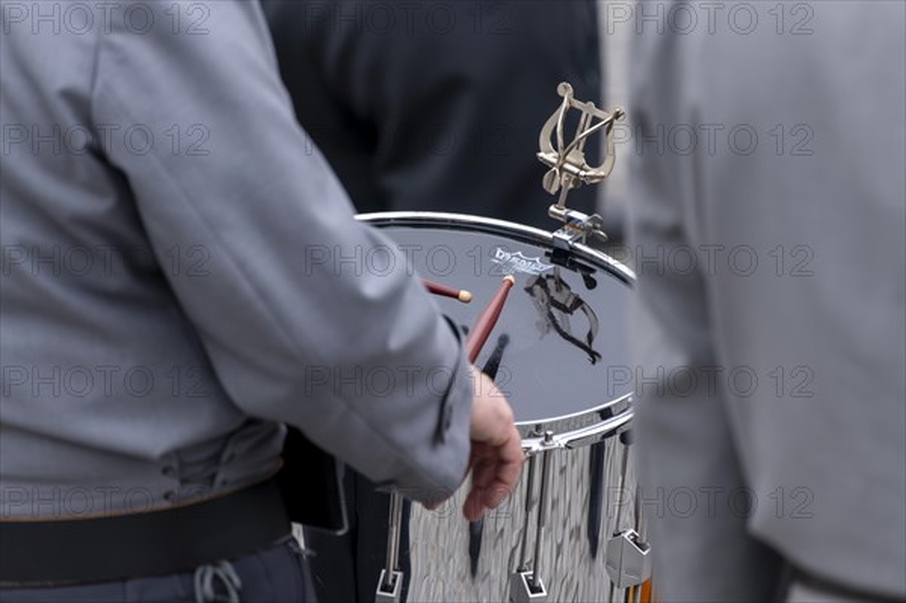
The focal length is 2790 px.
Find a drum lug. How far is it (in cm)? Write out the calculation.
Pixel: (628, 559)
Edges: (625, 531), (628, 587)
Apparent size = √((628 - 625)² + (587 - 531)²) = 56 px
True size ≈ 4.7 cm
Depth = focal length × true size / apparent size = 2790 × 4.7 / 56 = 234.2 cm
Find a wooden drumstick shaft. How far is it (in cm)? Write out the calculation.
Pixel: (488, 319)
Edges: (468, 360), (511, 275)
Apparent size = √((511 - 468)² + (360 - 275)²) = 95 px
True size ≈ 7.9 cm
Depth = focal length × true size / apparent size = 2790 × 7.9 / 95 = 232.0 cm
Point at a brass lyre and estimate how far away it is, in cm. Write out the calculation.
Pixel: (574, 163)
Edges: (568, 245), (571, 86)
Apparent size = √((571 - 568)² + (245 - 86)²) = 159 px
True size ≈ 14.0 cm
Depth = focal length × true size / apparent size = 2790 × 14.0 / 159 = 245.7 cm
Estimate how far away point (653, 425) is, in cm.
185.8
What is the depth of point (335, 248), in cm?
189.2
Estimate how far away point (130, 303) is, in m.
1.93
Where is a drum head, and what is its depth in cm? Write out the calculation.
Pixel: (535, 316)
Edges: (387, 213), (625, 395)
Apparent size = √((625 - 387)² + (395 - 213)²) = 300 px
True size ≈ 26.2 cm
Depth = focal length × true size / apparent size = 2790 × 26.2 / 300 = 243.7 cm
